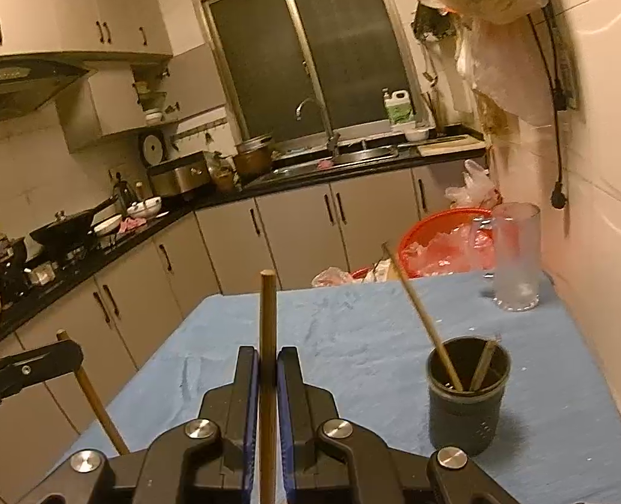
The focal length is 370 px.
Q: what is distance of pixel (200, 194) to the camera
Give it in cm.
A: About 184.8cm
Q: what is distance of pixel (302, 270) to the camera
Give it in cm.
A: About 181.6cm
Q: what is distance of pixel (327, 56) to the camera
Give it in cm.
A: About 197.1cm
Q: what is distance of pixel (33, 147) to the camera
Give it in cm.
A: About 139.8cm
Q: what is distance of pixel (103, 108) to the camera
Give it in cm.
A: About 154.2cm
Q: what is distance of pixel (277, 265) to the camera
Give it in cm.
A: About 184.1cm
